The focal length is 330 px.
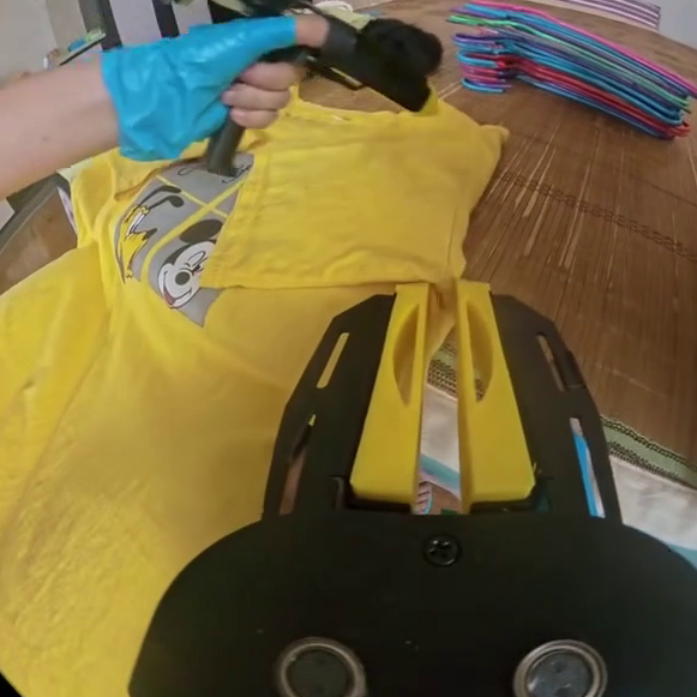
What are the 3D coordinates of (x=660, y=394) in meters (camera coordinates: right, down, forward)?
(0.219, 0.045, 0.172)

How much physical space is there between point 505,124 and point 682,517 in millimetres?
487

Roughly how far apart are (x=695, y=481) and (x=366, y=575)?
0.833 feet

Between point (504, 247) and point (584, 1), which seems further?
point (584, 1)

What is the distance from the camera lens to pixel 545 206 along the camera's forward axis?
269mm

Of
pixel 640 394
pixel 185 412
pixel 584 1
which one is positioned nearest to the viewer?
pixel 640 394

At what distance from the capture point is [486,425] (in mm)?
70

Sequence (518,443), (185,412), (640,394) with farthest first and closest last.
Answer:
(185,412)
(640,394)
(518,443)

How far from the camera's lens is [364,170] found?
0.32 metres

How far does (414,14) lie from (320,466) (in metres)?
1.58

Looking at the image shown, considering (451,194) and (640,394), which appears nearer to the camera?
(640,394)

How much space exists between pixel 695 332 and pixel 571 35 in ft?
1.52

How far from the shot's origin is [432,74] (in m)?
0.44

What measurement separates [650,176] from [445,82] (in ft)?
1.25

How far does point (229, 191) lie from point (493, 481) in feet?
1.21

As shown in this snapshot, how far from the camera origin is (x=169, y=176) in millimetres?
351

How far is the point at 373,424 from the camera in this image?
7.6 cm

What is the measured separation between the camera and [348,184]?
30.9 cm

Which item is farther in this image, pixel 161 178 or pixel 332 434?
pixel 161 178

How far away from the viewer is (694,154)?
272 mm

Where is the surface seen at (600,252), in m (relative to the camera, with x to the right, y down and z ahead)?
(0.224, -0.082, 0.233)

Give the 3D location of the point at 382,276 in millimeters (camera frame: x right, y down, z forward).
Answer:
(24, -53, 243)

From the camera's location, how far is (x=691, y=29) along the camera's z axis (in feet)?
1.87
